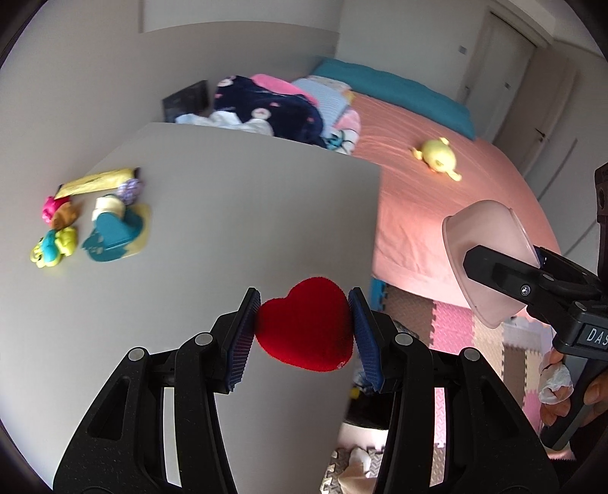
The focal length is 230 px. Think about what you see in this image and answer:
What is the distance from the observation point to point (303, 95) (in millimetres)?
539

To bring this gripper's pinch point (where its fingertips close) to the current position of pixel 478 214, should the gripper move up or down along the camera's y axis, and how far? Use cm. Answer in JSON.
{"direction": "up", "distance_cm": 5.1}

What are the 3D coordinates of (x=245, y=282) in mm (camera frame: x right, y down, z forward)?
(-55, 36, 207)

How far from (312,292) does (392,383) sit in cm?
5.8

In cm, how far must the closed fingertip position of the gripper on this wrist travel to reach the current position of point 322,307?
2.9

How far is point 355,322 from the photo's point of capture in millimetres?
101

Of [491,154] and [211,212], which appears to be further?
[491,154]

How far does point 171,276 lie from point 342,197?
221mm

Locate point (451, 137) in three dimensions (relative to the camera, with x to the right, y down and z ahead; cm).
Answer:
(104.3, -75.4, 132.5)

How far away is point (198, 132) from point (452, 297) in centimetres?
118.3

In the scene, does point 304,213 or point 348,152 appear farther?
point 348,152

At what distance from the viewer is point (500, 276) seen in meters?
0.083

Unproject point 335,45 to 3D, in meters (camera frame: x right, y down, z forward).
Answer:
(0.318, -2.107, 1.830)

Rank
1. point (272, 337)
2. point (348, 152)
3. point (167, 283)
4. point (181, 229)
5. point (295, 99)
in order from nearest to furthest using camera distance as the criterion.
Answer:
1. point (272, 337)
2. point (167, 283)
3. point (181, 229)
4. point (295, 99)
5. point (348, 152)

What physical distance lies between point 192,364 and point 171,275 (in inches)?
6.55

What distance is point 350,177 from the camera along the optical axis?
32.6 cm

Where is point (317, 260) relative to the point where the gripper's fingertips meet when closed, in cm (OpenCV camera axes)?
(1.1, -1.7, 10.2)

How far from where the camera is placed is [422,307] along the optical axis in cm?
102.4

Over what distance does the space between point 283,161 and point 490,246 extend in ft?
0.957

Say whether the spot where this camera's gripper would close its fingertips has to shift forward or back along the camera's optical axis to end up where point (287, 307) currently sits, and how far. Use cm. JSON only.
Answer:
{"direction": "back", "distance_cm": 2.8}

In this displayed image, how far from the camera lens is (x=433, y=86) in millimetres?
2014

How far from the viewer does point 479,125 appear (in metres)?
2.846

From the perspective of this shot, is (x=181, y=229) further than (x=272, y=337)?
Yes

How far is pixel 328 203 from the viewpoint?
28.5 cm

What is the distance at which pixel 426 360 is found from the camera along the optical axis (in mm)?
62

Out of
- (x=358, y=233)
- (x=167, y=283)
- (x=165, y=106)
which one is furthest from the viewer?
(x=165, y=106)

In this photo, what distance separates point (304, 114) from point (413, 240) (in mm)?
577
